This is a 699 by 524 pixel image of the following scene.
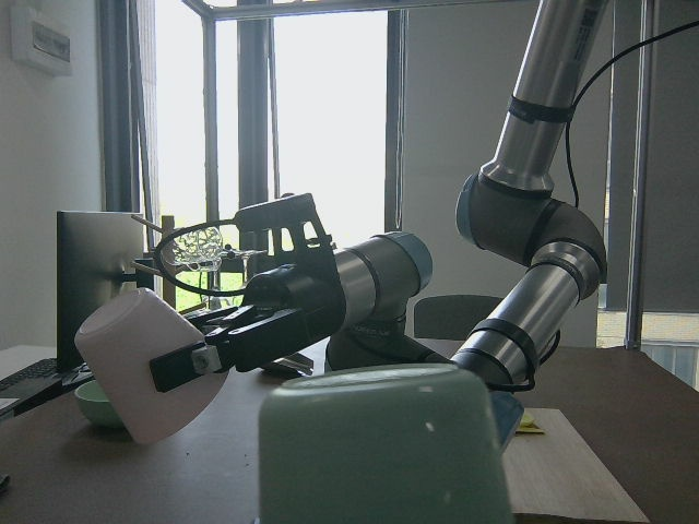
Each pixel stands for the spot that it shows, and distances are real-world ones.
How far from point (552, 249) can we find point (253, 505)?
452 mm

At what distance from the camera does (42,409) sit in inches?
34.43

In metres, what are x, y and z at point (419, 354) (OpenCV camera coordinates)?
(0.066, 0.084, 0.480)

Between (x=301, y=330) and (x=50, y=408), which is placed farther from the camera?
(x=50, y=408)

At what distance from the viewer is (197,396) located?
322 mm

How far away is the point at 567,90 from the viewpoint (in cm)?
54.0

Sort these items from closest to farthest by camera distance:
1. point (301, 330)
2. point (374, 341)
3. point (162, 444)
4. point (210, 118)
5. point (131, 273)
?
point (301, 330) < point (374, 341) < point (162, 444) < point (131, 273) < point (210, 118)

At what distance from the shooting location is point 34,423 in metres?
0.82

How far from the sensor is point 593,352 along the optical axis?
1.29 meters

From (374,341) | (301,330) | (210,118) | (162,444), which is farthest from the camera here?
(210,118)

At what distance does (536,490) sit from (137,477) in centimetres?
50.0

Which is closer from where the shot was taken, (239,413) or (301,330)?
(301,330)

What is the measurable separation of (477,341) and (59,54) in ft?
9.38

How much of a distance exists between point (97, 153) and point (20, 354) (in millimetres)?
1795

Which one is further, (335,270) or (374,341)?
(374,341)

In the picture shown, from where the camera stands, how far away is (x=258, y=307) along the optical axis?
380mm

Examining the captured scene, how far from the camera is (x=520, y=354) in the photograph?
473 mm

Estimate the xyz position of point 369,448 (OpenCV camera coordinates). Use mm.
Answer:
(4, 36, 101)

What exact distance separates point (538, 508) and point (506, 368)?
0.713 ft

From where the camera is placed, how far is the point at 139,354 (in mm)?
303

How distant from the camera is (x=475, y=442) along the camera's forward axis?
0.10 m

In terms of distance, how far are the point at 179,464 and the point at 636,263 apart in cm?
121.5

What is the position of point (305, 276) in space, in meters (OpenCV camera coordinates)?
(-0.035, 0.009, 0.396)
